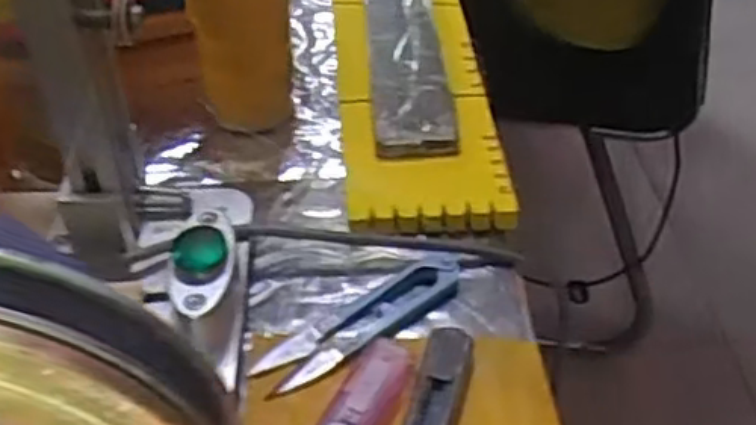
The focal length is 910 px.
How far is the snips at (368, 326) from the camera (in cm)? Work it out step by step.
Edges: (260, 376), (454, 261)
Real size: about 9.9 cm
Apparent size = sqrt((454 - 260)^2 + (376 - 261)^2) = 226 px
Distance = focal length * real size / apparent size = 910 * 9.9 / 226 = 39.9 cm
